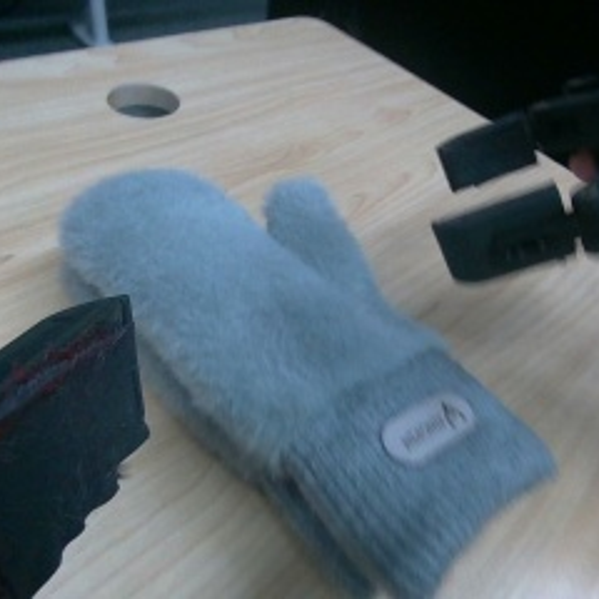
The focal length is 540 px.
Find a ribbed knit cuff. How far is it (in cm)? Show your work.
Pixel: (410, 462)
Endpoints: (342, 397), (477, 530)
Span in pixels = √((477 - 342)² + (530 - 397)²) = 190 px
Actual span ≈ 5.8 cm
Depth = focal length × actual span / span in pixels = 540 × 5.8 / 190 = 16.5 cm
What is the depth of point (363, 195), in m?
0.37
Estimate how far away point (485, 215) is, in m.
0.16
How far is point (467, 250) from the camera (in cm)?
16.7
